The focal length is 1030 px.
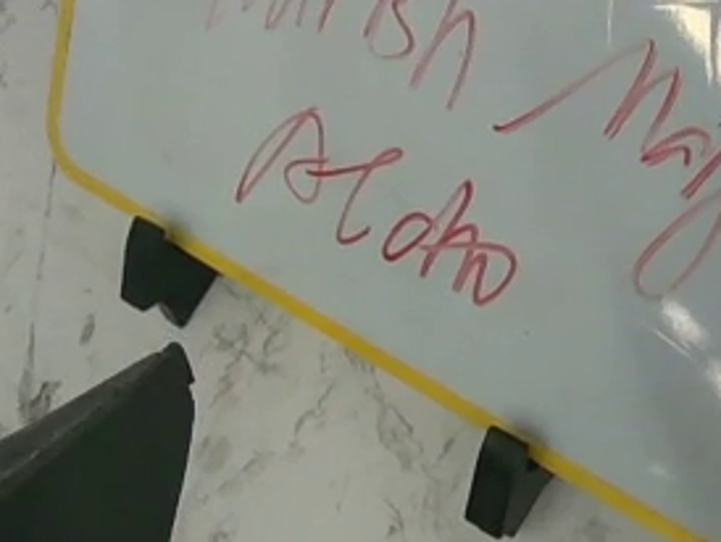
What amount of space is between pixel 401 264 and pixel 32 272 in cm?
18.2

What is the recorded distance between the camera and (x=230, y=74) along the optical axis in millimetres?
340

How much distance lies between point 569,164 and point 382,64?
0.219ft

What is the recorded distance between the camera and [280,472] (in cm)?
35.1

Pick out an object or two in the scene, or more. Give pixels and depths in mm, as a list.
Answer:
- whiteboard (577, 103): 265 mm

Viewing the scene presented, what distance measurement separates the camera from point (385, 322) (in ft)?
1.046

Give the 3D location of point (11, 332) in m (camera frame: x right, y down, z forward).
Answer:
(-0.133, 0.023, 0.417)

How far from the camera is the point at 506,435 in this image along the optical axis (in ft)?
0.935

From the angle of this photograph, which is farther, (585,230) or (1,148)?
(1,148)

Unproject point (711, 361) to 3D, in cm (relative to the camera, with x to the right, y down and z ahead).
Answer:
(9.0, 2.3, 25.5)

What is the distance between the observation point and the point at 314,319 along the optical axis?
0.338m

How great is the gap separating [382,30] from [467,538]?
0.155 metres

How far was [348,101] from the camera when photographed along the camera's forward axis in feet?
1.023

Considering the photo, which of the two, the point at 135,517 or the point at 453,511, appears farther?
the point at 453,511

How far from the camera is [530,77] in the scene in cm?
27.2

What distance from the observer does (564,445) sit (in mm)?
287

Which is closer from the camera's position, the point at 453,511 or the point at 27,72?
the point at 453,511

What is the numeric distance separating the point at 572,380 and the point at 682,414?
0.033m
